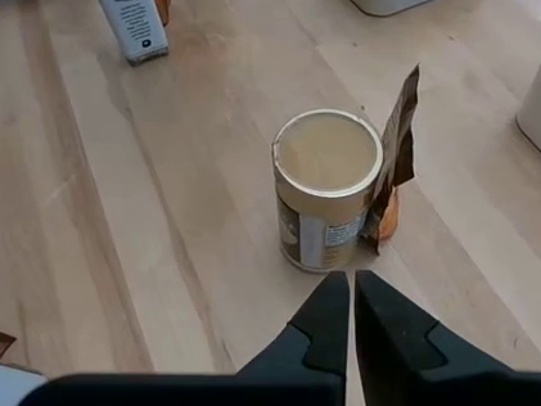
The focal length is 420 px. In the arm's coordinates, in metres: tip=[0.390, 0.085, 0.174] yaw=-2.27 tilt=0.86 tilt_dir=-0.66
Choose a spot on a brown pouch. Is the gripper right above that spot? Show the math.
Brown pouch: at (397, 140)
Where the gripper would land: (339, 379)
Offset right in the image ≈ 0.033 m
Offset up in the image ≈ 0.109 m
Image right, in the arm's axes = (cos(yaw), sin(yaw)) = (cos(-2.27), sin(-2.27)) = (-0.644, -0.765)
Image up, in the arm's axes = (-sin(yaw), cos(yaw)) = (0.765, -0.644)
Move = offset right · image right + offset up · image up = 0.033 · (-0.644, -0.765) + 0.109 · (0.765, -0.644) = (0.062, -0.095) m
Target = tip + move = (0.390, 0.085) + (0.062, -0.095) = (0.452, -0.010) m
Distance to move = √(0.062² + (-0.095)²) = 0.113 m
Lined up (within 0.02 m)? 0.113 ≥ 0.02, so no
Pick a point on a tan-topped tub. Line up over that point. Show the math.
Tan-topped tub: at (327, 188)
Where the gripper would land: (339, 379)
Offset right in the image ≈ -0.006 m
Offset up in the image ≈ 0.077 m
Image right, in the arm's axes = (cos(yaw), sin(yaw)) = (cos(-2.27), sin(-2.27)) = (-0.644, -0.765)
Image up, in the arm's axes = (-sin(yaw), cos(yaw)) = (0.765, -0.644)
Move = offset right · image right + offset up · image up = -0.006 · (-0.644, -0.765) + 0.077 · (0.765, -0.644) = (0.063, -0.045) m
Target = tip + move = (0.390, 0.085) + (0.063, -0.045) = (0.453, 0.040) m
Distance to move = √(0.063² + (-0.045)²) = 0.077 m
Lined up already (within 0.02 m)? 0.077 ≥ 0.02, so no
